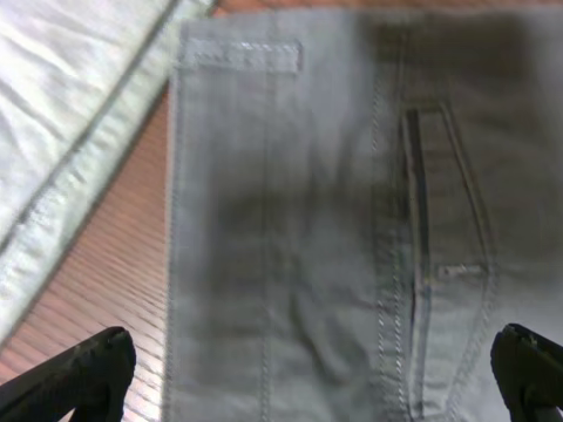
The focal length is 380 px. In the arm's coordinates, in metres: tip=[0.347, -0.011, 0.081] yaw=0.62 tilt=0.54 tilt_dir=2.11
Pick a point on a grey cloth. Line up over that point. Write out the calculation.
Grey cloth: pixel (418, 104)
Where the gripper would land: (305, 304)
Offset right in the picture ~ 0.053 m
Offset up in the picture ~ 0.093 m
Picture right, in the arm's axes = (cos(yaw), sin(yaw)) = (cos(0.62), sin(0.62)) = (0.814, 0.581)
Picture up, in the arm's axes = (-sin(yaw), cos(yaw)) = (-0.581, 0.814)
Move = offset right * picture right + offset up * picture up = 0.053 * (0.814, 0.581) + 0.093 * (-0.581, 0.814) = (-0.011, 0.106) m
New position = tip + move = (0.347, -0.011) + (-0.011, 0.106) = (0.336, 0.095) m
Length of the move = sqrt((-0.011)**2 + 0.106**2) = 0.107 m
Lined up before moving (within 0.02 m)? 0.107 >= 0.02, so no
